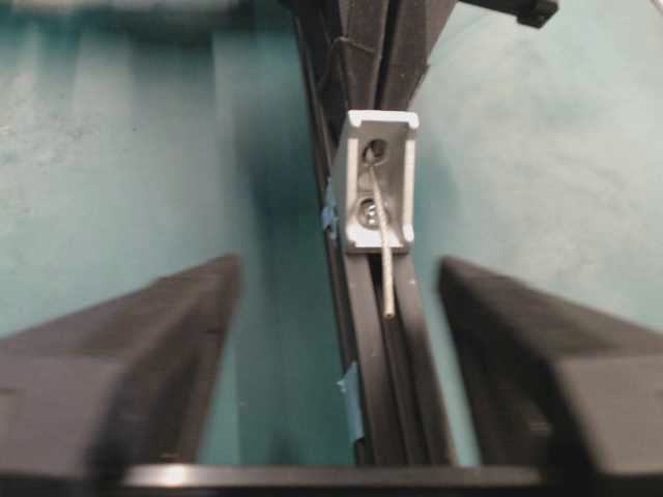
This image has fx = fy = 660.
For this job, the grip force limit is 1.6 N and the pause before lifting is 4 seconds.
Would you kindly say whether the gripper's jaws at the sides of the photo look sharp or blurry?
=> The jaws at the sides look blurry and out of focus.
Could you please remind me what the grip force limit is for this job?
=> The grip force limit for this job is 1.6 N.
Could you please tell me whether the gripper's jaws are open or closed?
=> Open, with a gap between
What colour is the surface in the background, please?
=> The background surface is a teal green.
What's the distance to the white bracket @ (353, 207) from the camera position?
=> about 181 millimetres
